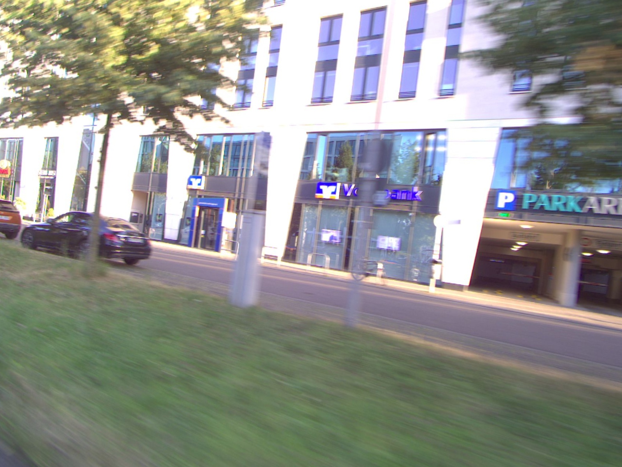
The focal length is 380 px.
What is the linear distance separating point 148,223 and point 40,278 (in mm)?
19305

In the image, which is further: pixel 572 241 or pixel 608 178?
pixel 572 241

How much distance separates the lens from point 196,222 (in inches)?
922

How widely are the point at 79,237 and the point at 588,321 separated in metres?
15.6

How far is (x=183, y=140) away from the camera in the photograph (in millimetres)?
7618

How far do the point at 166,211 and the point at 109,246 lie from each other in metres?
14.9

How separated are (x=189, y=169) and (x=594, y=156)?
2337 cm

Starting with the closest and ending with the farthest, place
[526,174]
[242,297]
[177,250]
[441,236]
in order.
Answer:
[526,174] → [242,297] → [441,236] → [177,250]

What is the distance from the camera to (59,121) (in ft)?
21.4

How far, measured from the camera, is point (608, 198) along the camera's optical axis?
1489 centimetres

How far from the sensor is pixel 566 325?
439 inches

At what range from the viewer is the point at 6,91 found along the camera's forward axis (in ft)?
17.8

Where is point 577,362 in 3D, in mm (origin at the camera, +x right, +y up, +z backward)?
(4540, -2133, -6720)

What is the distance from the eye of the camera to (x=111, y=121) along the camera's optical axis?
778 centimetres

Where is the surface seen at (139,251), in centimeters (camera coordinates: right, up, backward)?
(-509, -51, -1116)

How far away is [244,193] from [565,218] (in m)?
15.5

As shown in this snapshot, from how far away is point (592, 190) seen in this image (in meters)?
6.00

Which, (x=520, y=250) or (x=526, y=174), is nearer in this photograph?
(x=526, y=174)

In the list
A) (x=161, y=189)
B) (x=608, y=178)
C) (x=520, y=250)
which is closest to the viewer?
(x=608, y=178)

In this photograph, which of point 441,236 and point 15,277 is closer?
point 15,277

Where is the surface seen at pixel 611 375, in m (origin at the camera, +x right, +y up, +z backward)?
(4.63, -2.11, -6.08)

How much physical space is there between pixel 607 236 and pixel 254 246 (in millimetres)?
17969

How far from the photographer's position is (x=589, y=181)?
5.92 meters
